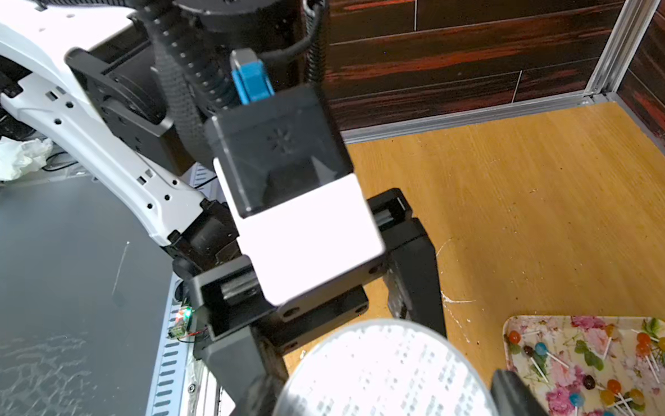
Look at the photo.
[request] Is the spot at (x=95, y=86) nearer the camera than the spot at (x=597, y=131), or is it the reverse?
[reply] The spot at (x=95, y=86).
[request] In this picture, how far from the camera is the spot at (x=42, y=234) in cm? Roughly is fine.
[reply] 69 cm.
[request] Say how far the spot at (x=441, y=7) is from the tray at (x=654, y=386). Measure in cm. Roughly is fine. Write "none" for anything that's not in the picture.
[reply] 58 cm.
